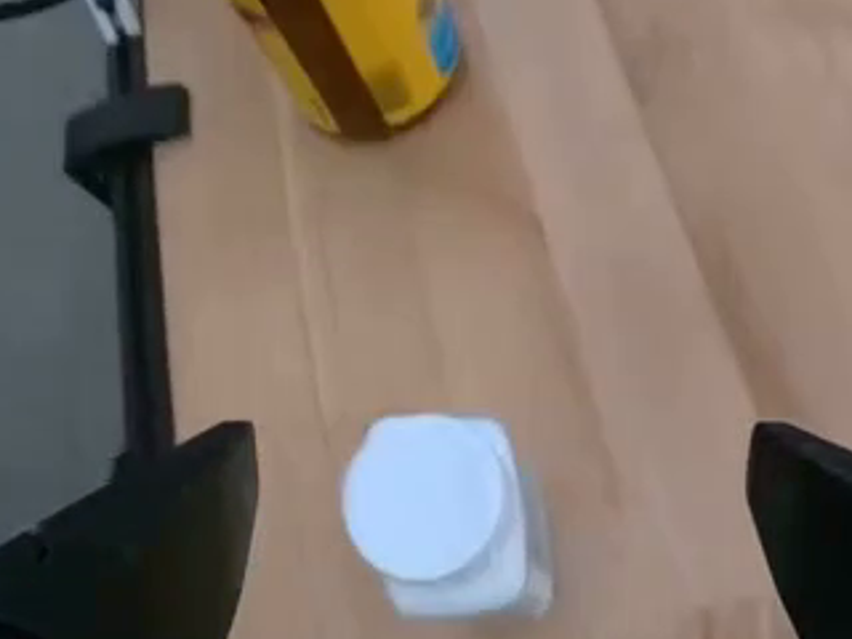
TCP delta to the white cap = left: 0.011 metres, then down: 0.052 metres, then forward: 0.080 metres
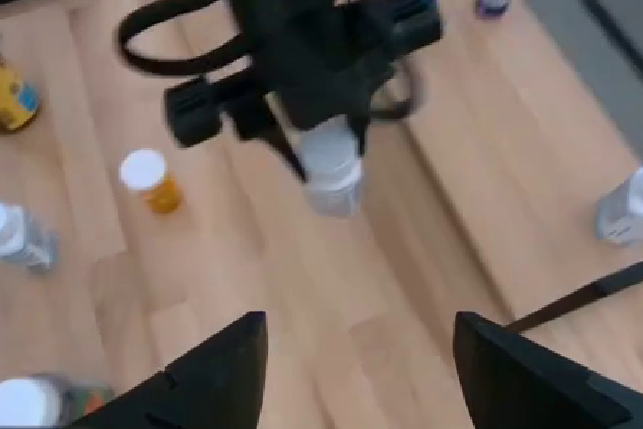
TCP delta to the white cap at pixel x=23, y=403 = left: 0.225 metres, then down: 0.165 metres, then forward: 0.177 metres
